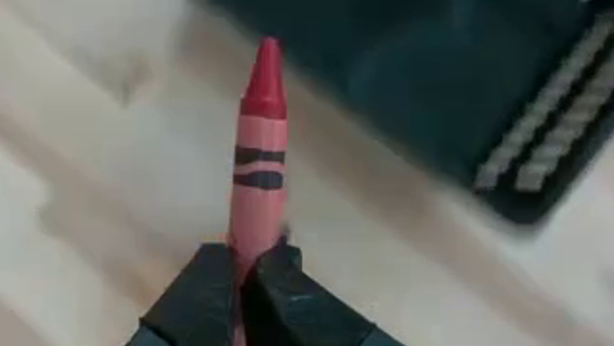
[request] Does point (468, 231) lie beyond 20 cm of the camera? (Y/N)
[reply] Y.
[request] I need the actual distance from point (480, 64) to point (60, 223), not the on-screen one. Answer in centimeters. Answer in a sentence.
[reply] As the crow flies, point (480, 64) to point (60, 223) is 16.9 cm.
[request] how far away is point (324, 35) from the camera in this shot
Answer in centimeters. Answer in a sentence.
[reply] Point (324, 35) lies at roughly 24.5 cm from the camera.
[request] How far is point (468, 231) away from point (530, 279) (centimeters)? Answer in a sentence.
[reply] Between point (468, 231) and point (530, 279), the distance is 2.7 cm.
[request] Compute the depth of point (530, 279) in camera coordinates. Answer in centimeters. Answer in a sentence.
[reply] In camera coordinates, point (530, 279) has a depth of 24.5 cm.
[request] Could you tell me how far apart point (324, 35) and point (39, 122) really are (centimeters)? Answer in a sentence.
[reply] The vector from point (324, 35) to point (39, 122) has a length of 11.5 cm.
[request] What is the depth value of point (489, 89) (centimeters)? Answer in a sentence.
[reply] Measured from the camera, point (489, 89) is 24.8 cm away.
[request] how far away is point (480, 64) from the camera in this shot
Answer in centimeters. Answer in a sentence.
[reply] Looking through the camera, point (480, 64) is about 24.9 cm away.
